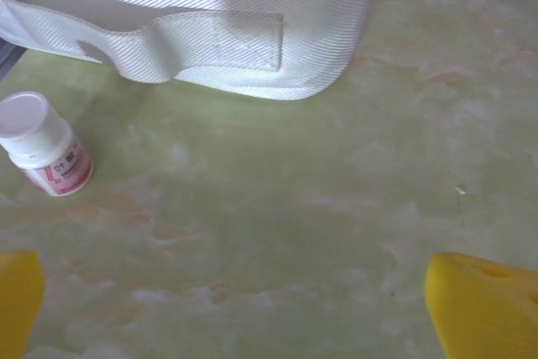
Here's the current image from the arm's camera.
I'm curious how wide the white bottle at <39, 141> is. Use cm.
3 centimeters.
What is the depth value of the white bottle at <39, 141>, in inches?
6 inches.
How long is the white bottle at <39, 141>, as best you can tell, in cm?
5 centimeters.
